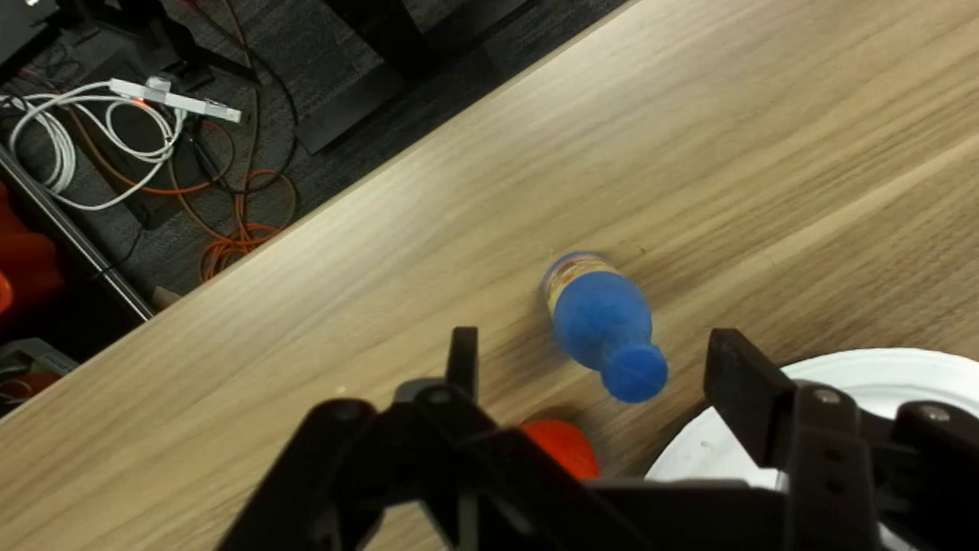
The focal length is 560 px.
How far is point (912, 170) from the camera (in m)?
0.241
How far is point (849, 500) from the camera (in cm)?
8.4
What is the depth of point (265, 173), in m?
1.311
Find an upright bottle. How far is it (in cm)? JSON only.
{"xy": [603, 315], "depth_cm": 17.2}
